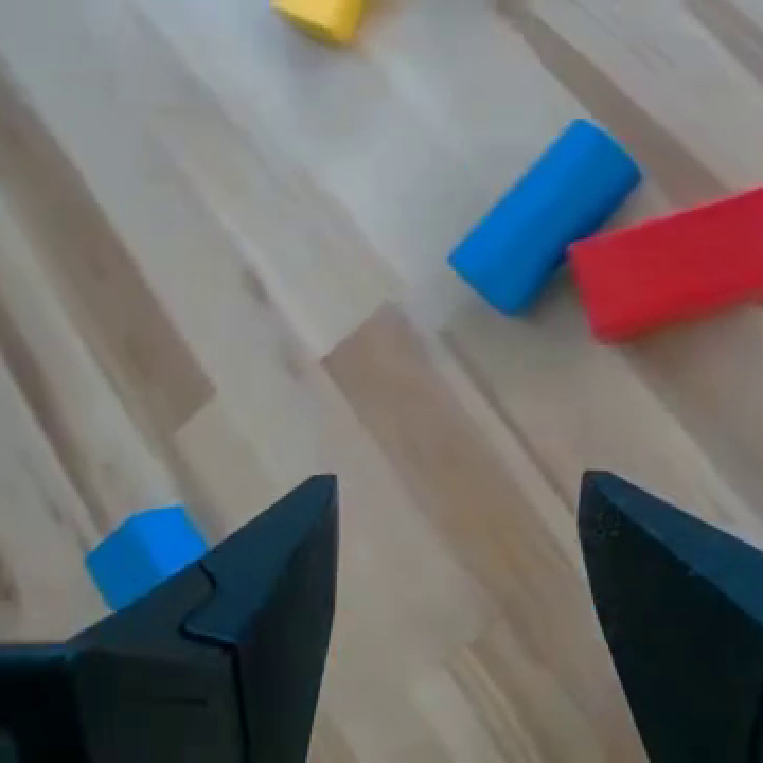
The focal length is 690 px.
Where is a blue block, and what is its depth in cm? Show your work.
Location: (541, 187)
Endpoints: (477, 293), (615, 142)
Apparent span = sqrt((615 - 477)^2 + (293 - 142)^2) = 205 px
Real span ≈ 6.3 cm
Distance = focal length * real span / apparent span = 690 * 6.3 / 205 = 21.2 cm
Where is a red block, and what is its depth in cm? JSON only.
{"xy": [685, 261], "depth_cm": 20.2}
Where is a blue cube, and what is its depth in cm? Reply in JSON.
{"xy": [145, 556], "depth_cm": 26.5}
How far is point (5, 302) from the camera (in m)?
0.334
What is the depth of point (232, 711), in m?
0.060
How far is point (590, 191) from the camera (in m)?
0.216
